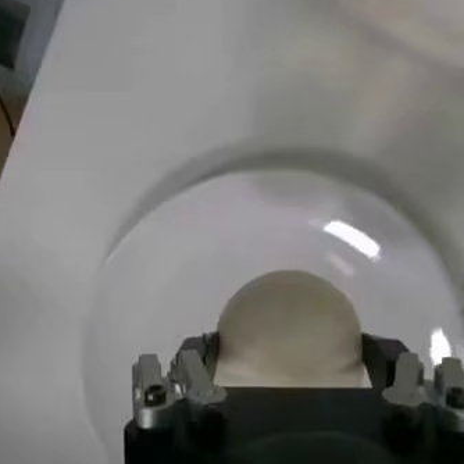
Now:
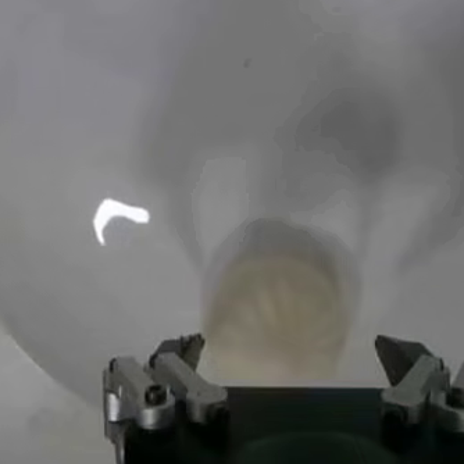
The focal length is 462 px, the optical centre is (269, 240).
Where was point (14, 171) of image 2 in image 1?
[121, 339]
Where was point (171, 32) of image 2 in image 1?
[230, 271]
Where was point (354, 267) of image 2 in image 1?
hidden
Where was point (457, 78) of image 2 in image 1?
[403, 322]
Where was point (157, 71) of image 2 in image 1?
[217, 291]
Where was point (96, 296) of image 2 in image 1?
hidden
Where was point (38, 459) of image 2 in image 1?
out of view
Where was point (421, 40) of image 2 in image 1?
[382, 297]
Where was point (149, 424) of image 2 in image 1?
on the gripper
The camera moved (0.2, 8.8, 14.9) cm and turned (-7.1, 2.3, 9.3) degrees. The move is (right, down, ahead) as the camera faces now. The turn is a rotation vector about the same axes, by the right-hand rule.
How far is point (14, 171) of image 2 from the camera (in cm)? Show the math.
In image 1: (121, 339)
Lens distortion: small
Corrected for the turn = (121, 339) rotated by (7.1, -2.3, -9.3) degrees = (117, 305)
Parallax in y = 305 - 171 = 134 px
Pixels from centre = 305 - 240 = 65 px
Depth = (focal length * move down - pixels from centre * move ahead) / parallax = (462 * 8.8 - 65 * 14.9) / 134 = (4065.6 - 968.5) / 134 = 3097.1 / 134 = 23.1 cm
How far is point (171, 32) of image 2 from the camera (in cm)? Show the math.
In image 1: (230, 271)
Lens distortion: small
Corrected for the turn = (230, 271) rotated by (7.1, -2.3, -9.3) degrees = (212, 221)
Parallax in y = 221 - 32 = 189 px
Pixels from centre = 221 - 240 = -19 px
Depth = (focal length * move down - pixels from centre * move ahead) / parallax = (462 * 8.8 - (-19) * 14.9) / 189 = (4065.6 - (-283.1)) / 189 = 4348.7 / 189 = 23.0 cm
